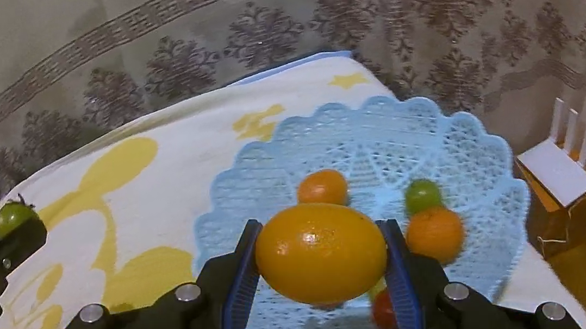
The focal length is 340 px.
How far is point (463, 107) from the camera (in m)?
0.61
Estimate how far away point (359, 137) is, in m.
0.29
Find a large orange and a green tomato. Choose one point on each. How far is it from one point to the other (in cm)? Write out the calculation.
Large orange: pixel (318, 254), depth: about 9.5 cm
Green tomato: pixel (421, 195), depth: about 22.6 cm
Gap in the image plane: about 7.2 cm
Depth gap = 22.6 - 9.5 = 13.1 cm
Distance = sqrt(gap in the image plane^2 + depth gap^2) = sqrt(7.2^2 + 13.1^2) = 14.9 cm
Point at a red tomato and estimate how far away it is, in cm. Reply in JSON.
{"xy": [381, 308], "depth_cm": 15.8}
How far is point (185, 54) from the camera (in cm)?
53.6
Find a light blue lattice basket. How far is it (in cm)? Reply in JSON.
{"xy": [384, 144], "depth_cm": 28.3}
